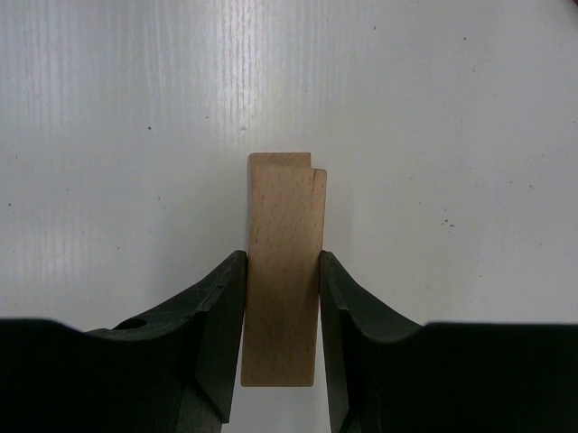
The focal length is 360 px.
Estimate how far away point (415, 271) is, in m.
0.23
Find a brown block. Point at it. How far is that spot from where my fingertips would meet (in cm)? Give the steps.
Where the fingertips would meet: pixel (283, 259), depth: about 14.9 cm
Brown block: pixel (287, 207), depth: about 14.5 cm
Forward = object depth - fingertip depth = 14.5 - 14.9 = -0.4 cm
Right of the fingertips: about 0.2 cm
Down from the fingertips: about -2.2 cm
Straight-line distance = sqrt(forward^2 + right^2 + down^2) = sqrt((-0.4)^2 + 0.2^2 + (-2.2)^2) = 2.2 cm
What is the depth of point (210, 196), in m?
0.20
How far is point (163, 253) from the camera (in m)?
0.20
